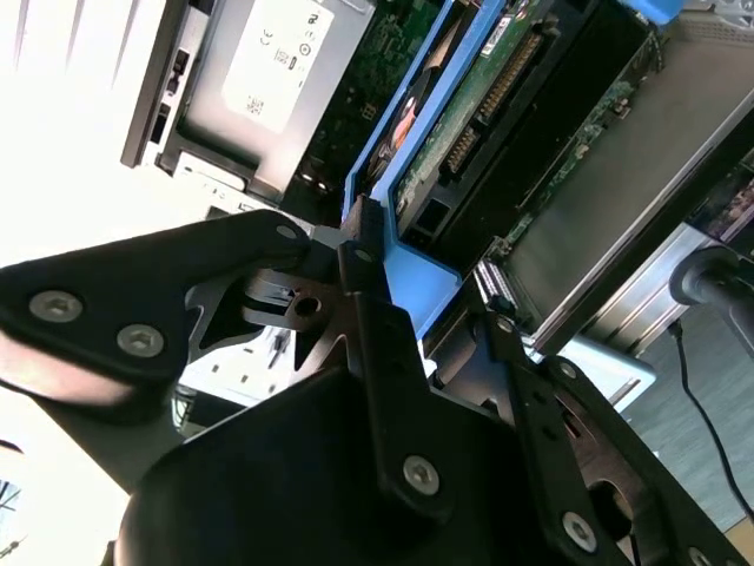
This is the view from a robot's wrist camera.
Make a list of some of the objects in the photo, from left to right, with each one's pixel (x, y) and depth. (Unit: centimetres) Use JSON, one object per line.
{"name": "green circuit board", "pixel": [397, 30], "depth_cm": 39.7}
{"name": "blue plastic bracket", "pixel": [418, 283], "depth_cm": 13.6}
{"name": "green circuit board", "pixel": [508, 47], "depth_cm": 12.1}
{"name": "green circuit board", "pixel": [614, 105], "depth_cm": 43.5}

